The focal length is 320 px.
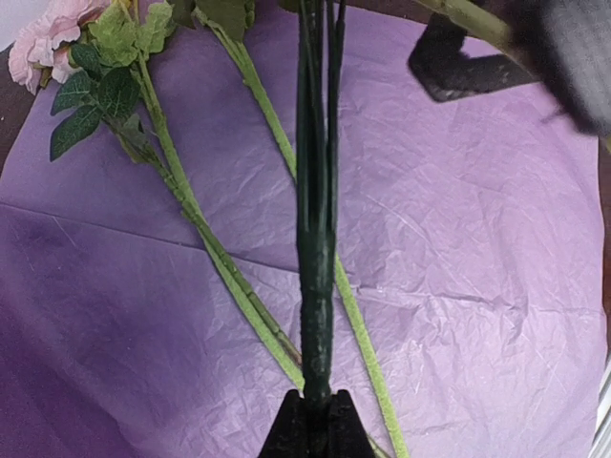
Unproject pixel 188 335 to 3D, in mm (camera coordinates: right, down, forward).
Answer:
(-73, 56, 171)

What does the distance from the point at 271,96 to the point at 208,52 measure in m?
0.075

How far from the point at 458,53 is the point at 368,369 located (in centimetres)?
16.8

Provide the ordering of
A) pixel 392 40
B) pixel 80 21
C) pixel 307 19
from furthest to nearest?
pixel 392 40 → pixel 80 21 → pixel 307 19

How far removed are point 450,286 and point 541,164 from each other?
0.473 ft

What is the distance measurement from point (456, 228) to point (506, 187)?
60 millimetres

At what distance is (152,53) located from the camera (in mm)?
223

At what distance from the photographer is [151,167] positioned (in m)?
0.199

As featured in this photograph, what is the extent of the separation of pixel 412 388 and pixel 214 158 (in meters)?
0.198

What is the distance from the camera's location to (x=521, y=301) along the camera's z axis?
0.636 ft

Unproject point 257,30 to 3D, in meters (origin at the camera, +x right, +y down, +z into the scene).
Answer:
(-0.049, -0.183, 0.239)

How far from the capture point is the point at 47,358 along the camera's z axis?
150mm

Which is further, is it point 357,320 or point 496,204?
point 496,204

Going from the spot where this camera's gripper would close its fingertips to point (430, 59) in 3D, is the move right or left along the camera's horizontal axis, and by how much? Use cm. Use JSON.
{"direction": "right", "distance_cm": 3.0}

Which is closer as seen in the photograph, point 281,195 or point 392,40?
point 281,195

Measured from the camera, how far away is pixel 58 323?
0.164m

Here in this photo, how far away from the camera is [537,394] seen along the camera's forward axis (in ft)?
0.595

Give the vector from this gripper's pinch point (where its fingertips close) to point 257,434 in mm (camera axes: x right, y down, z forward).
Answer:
(-34, 61, 68)

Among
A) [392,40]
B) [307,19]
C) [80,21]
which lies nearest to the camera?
[307,19]

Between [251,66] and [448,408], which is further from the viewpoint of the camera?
[251,66]

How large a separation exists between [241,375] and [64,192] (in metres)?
0.183

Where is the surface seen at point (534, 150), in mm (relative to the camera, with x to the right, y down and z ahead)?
(190, -76, 225)

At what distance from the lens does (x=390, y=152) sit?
0.215m

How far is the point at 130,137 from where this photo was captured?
0.543ft

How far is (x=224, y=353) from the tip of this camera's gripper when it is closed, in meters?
0.094

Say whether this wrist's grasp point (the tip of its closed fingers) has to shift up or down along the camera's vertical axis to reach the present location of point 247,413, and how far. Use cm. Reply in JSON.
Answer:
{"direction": "down", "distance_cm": 4.8}

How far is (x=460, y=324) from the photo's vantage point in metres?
0.190
